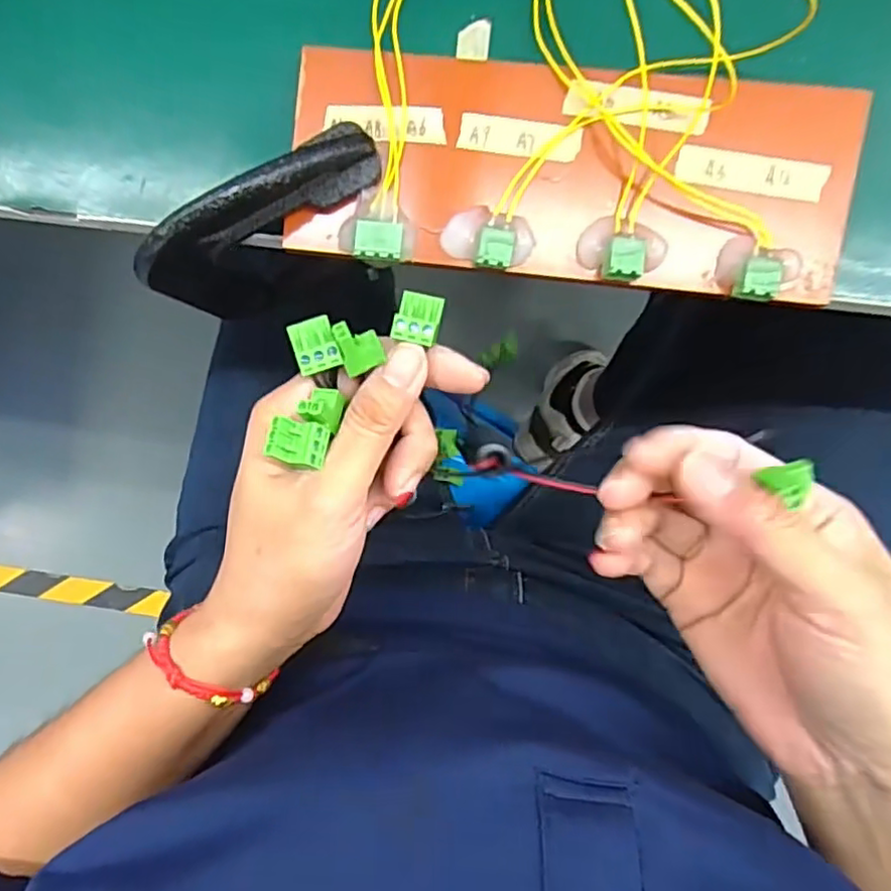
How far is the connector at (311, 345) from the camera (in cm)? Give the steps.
Edge pixels: (305, 319), (323, 372)
Real span ≈ 2.0 cm
Span in the image = sqrt((323 - 305)^2 + (372 - 319)^2) = 56 px
Focal length ≈ 650 px
Distance from the camera = focal length * real span / span in the image = 650 * 2.0 / 56 = 23.2 cm
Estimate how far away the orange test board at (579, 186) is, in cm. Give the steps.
Edge pixels: (294, 141), (854, 193)
Real span ≈ 20.0 cm
Span in the image = sqrt((854 - 294)^2 + (193 - 141)^2) = 562 px
Distance from the camera = focal length * real span / span in the image = 650 * 20.0 / 562 = 23.1 cm
